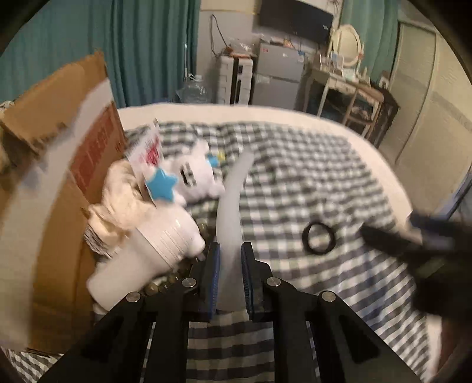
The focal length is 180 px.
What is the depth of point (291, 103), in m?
1.385
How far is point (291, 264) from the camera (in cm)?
15.0
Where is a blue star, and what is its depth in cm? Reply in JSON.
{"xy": [161, 184], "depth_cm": 14.1}
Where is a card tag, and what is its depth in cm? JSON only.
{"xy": [147, 150], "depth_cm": 15.3}
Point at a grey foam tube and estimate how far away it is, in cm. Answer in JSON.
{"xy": [233, 194], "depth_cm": 17.8}
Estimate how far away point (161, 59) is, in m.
1.321
